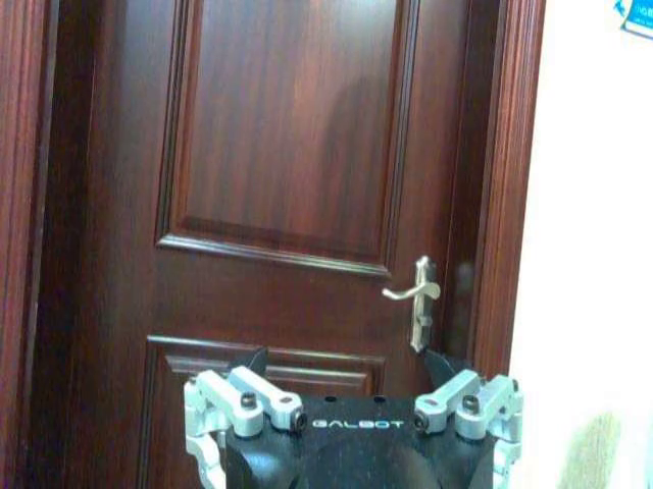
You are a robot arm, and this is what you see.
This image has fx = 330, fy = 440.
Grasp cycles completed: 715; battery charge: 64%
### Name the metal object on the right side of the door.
A door handle.

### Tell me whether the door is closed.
Yes, it's closed.

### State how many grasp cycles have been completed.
715 grasp cycles

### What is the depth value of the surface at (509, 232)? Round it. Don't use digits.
Fifty-three centimetres

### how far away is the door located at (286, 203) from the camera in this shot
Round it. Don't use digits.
Fifty-nine centimetres

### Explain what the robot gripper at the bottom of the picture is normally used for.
It is used for grasping and holding objects.

